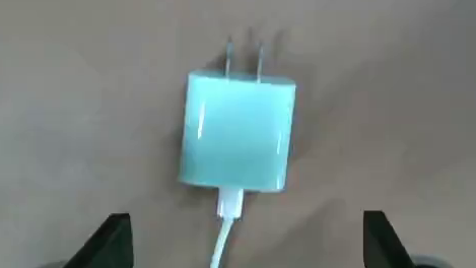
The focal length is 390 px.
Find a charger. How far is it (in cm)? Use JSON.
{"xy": [238, 113], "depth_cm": 15.0}
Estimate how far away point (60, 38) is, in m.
0.17
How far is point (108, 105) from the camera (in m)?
0.17
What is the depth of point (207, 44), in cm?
17.3
